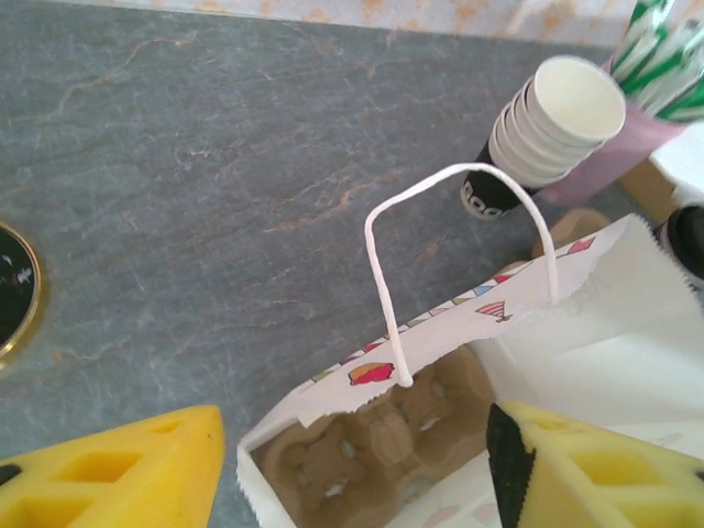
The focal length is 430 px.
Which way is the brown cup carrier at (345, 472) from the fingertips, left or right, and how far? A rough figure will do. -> 5mm left.
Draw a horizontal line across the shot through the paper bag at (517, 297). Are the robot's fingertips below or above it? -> Below.
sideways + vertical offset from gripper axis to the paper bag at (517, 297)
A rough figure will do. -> 79mm right, then 32mm down.
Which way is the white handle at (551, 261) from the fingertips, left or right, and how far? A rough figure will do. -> 90mm right.
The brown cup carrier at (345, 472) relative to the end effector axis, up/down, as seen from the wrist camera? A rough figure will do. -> 260mm down.
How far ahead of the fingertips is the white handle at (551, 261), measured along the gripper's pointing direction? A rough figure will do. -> 109mm.
